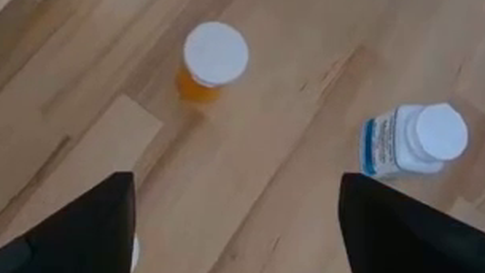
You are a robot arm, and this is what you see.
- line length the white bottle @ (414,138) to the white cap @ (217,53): 15 cm
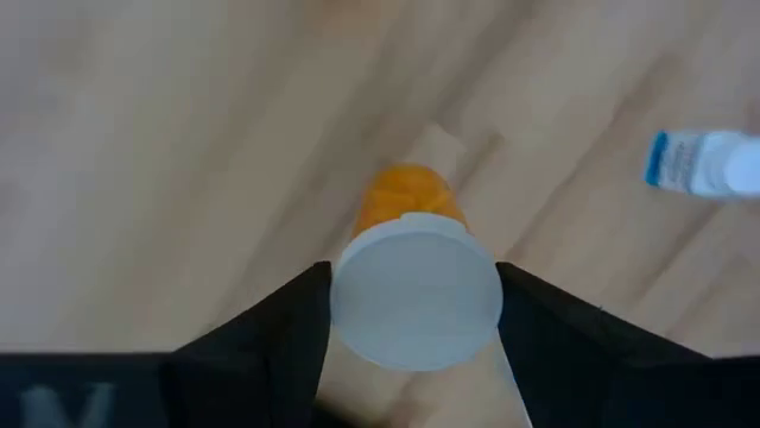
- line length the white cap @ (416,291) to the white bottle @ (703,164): 31 cm
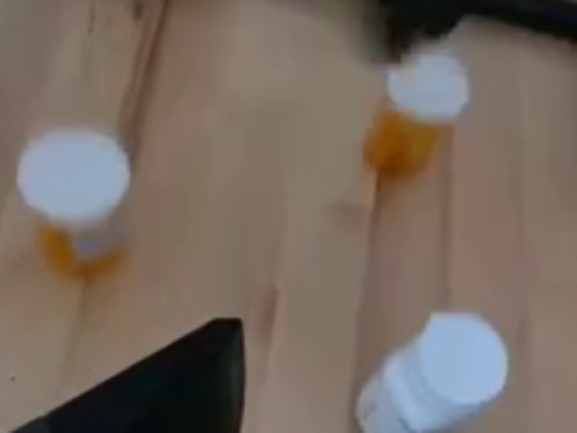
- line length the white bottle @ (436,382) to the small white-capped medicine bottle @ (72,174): 18 cm
